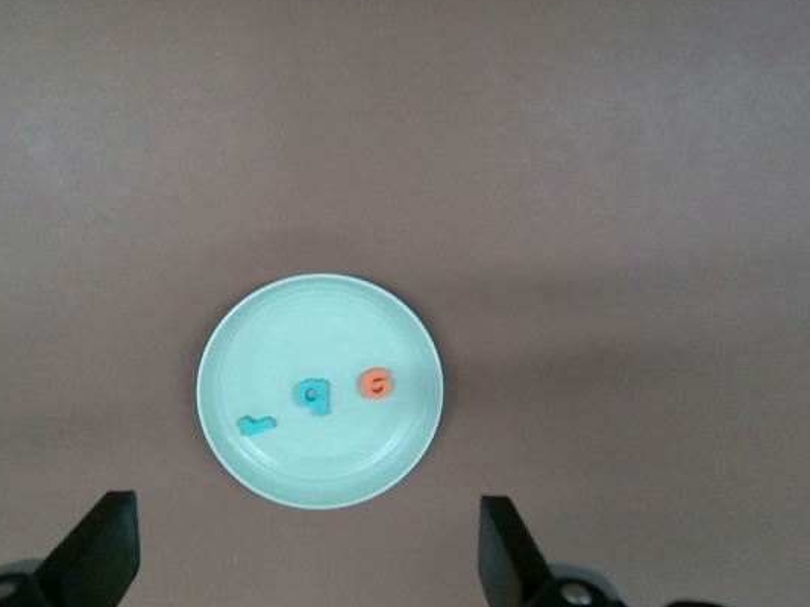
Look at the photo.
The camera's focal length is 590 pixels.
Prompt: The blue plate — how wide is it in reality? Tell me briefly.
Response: 19.8 cm wide.

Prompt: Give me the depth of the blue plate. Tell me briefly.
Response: Approximately 50.1 cm.

